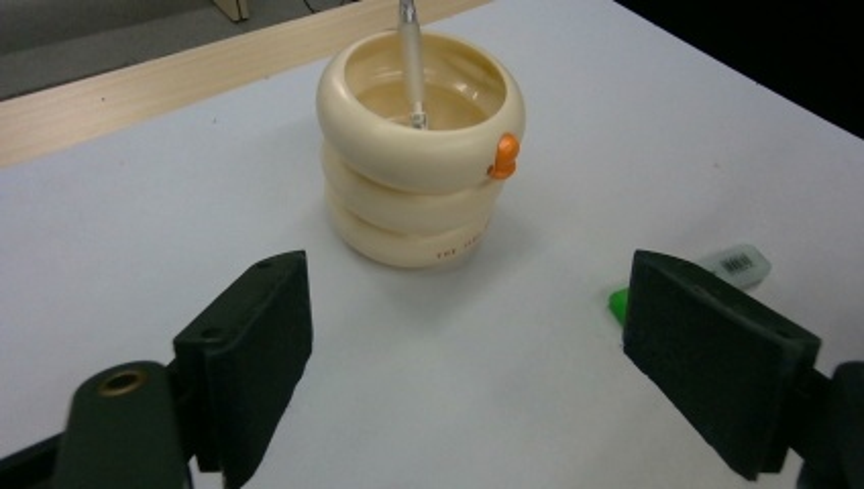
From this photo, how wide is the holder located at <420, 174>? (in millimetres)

About 102 millimetres across.

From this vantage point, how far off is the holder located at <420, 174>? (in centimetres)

Close to 19.2 centimetres.

